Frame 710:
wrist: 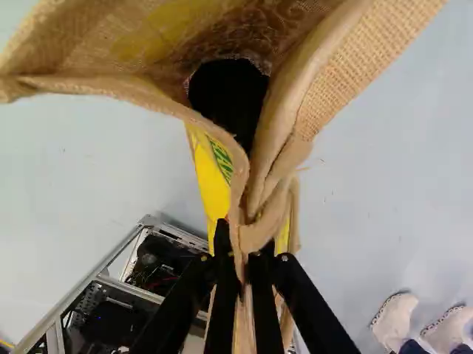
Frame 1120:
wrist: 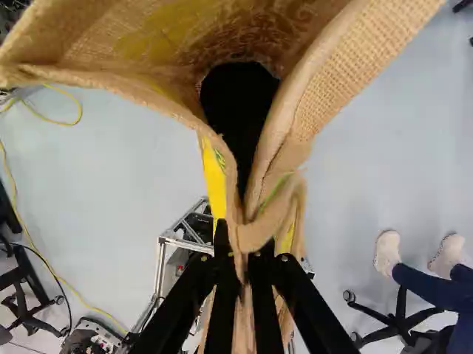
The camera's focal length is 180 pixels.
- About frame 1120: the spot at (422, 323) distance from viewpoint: 118.4 centimeters
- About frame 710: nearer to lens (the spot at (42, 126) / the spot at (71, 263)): the spot at (42, 126)
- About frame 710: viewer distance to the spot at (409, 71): 53.1 centimeters
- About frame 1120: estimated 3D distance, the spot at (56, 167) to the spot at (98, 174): 32.8 centimeters
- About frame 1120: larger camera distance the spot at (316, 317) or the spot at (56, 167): the spot at (56, 167)
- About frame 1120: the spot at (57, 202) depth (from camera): 126.4 centimeters
